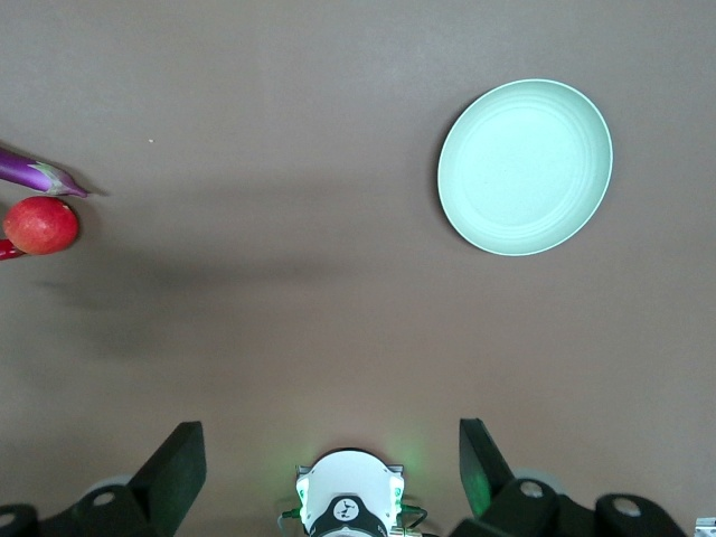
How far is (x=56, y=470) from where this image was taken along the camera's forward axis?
0.764m

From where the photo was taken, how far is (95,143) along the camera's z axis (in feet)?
1.878

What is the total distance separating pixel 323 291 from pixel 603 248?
1.332ft

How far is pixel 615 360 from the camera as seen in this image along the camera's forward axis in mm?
675

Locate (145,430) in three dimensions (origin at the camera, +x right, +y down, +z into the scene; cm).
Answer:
(-36.6, 27.3, 73.3)

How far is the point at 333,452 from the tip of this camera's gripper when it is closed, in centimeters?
63.5

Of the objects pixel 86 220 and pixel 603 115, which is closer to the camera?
pixel 603 115

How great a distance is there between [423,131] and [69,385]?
2.246 ft

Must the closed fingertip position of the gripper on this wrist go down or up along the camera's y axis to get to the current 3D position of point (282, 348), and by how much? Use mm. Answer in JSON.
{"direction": "down", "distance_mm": 62}

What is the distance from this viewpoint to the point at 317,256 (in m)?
0.623

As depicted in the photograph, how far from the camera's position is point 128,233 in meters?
0.614

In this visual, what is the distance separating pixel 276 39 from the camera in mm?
527

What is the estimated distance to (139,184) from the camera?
1.937 ft

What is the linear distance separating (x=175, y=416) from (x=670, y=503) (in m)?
0.889

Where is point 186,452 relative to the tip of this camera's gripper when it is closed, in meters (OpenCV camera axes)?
(-0.043, -0.003, -0.030)

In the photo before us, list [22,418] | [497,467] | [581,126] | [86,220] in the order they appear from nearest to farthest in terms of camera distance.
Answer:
[497,467]
[581,126]
[86,220]
[22,418]

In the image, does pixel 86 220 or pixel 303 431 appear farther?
pixel 303 431

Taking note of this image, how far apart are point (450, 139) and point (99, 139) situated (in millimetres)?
463

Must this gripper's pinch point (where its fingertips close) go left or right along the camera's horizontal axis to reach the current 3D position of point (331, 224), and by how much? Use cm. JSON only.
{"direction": "left", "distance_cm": 3.0}

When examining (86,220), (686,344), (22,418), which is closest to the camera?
(86,220)

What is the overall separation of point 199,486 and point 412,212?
496 mm

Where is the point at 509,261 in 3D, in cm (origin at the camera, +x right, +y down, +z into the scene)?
(21.4, -1.3, 62.1)

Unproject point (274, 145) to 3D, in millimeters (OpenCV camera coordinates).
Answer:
(-114, -164, 571)

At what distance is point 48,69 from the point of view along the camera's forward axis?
21.35 inches

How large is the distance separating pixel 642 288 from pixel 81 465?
975mm

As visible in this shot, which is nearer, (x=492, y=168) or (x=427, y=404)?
(x=492, y=168)

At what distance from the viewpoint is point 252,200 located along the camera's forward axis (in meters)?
0.596
